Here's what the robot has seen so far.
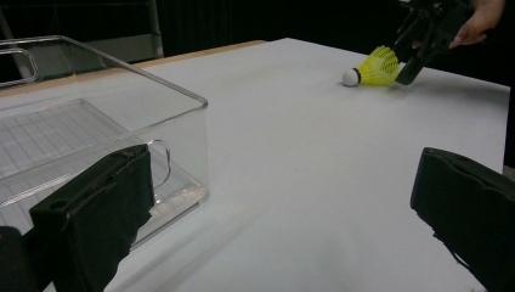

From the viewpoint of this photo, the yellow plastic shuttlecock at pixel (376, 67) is 0.417 metres away.
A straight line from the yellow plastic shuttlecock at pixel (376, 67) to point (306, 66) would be 0.134 metres long.
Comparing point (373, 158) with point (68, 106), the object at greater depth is point (68, 106).
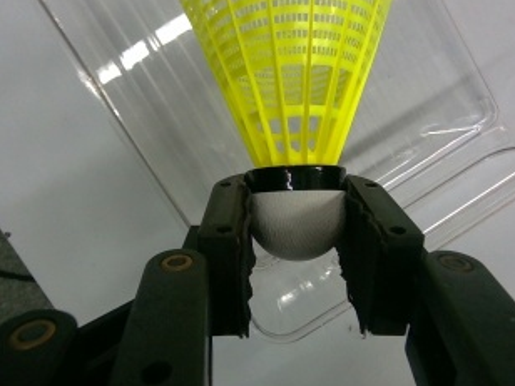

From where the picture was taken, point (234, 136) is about 0.175 metres away.
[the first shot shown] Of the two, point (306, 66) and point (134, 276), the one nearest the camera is point (134, 276).
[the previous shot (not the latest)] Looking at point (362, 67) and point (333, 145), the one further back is point (362, 67).
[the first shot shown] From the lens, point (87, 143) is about 0.256 metres away.
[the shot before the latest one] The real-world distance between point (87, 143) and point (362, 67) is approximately 0.395 metres.
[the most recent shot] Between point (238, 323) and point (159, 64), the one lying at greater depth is point (159, 64).
